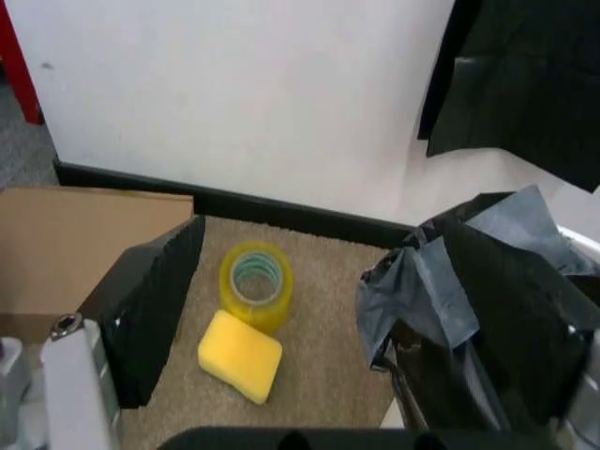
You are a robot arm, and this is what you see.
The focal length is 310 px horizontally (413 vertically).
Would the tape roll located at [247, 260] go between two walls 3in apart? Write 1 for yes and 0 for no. 0
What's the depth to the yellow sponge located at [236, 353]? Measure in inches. 17.4in
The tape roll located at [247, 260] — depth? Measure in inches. 20.8in
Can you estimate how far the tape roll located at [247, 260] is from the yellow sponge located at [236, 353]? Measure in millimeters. 128mm
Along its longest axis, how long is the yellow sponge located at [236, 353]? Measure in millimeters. 112mm
